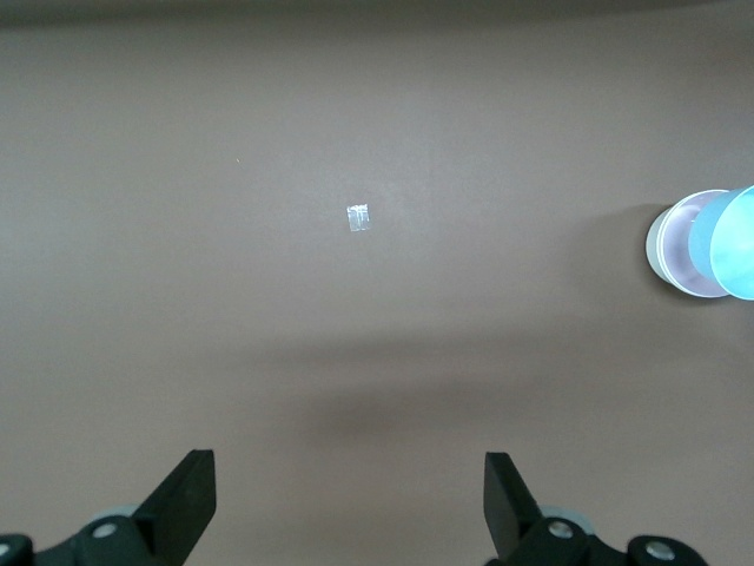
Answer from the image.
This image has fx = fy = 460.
The horizontal offset in the image from the tool tip to the light blue bowl at (721,238) is 32.8 centimetres right.
The remaining forward travel before the fingers are even with the light blue bowl at (721,238) is 26.7 centimetres.
The remaining forward travel before the fingers are even with the small pale scrap at (359,223) is 40.0 centimetres.
